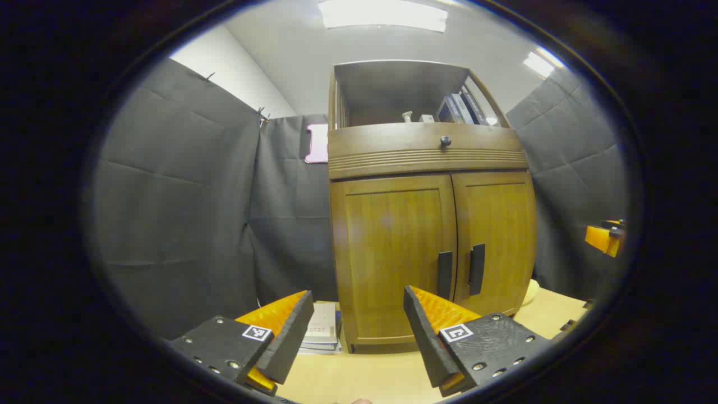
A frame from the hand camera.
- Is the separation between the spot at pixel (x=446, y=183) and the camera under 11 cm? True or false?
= False.
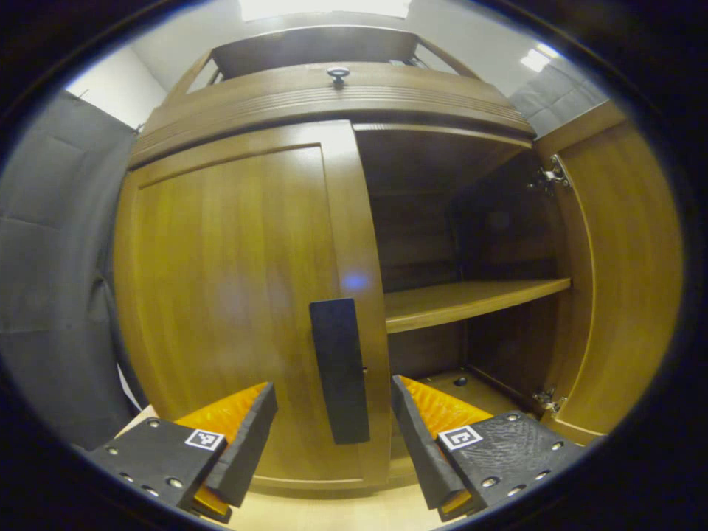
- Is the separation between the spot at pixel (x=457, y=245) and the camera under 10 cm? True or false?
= False.
